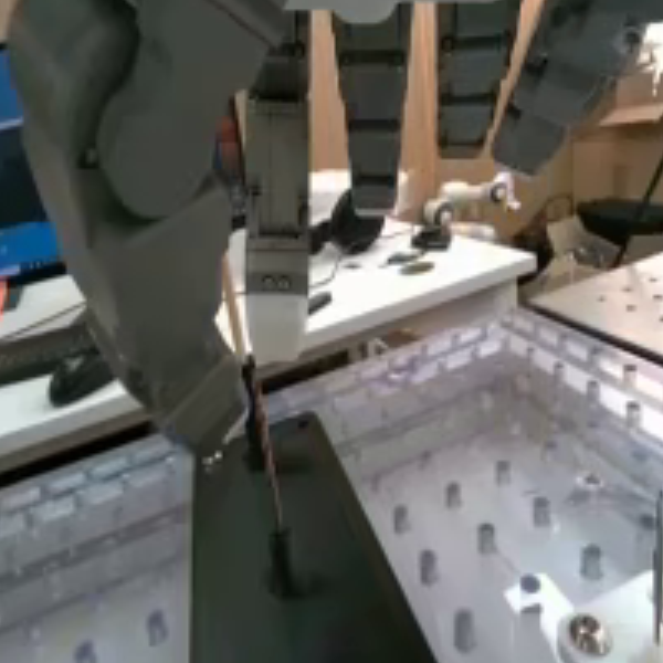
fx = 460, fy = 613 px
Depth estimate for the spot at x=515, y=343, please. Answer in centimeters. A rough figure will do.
around 30 cm
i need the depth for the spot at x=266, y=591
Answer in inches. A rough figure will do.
around 6 in
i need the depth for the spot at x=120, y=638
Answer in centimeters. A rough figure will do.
around 17 cm
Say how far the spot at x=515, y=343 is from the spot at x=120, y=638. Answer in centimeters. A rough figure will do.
around 25 cm
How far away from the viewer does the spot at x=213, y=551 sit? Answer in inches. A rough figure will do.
around 7 in
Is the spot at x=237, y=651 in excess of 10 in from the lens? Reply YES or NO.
NO
